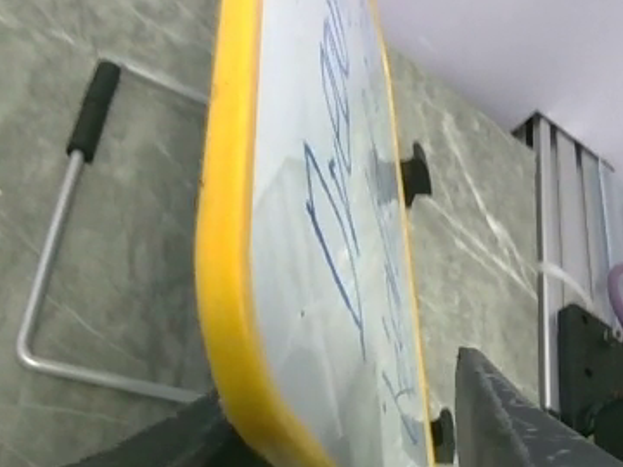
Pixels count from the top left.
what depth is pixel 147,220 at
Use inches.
11.4

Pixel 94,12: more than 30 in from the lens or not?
no

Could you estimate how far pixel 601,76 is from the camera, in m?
0.505

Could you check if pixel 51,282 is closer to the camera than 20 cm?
no

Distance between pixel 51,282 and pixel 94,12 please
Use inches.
5.9

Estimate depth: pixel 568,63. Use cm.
50.4

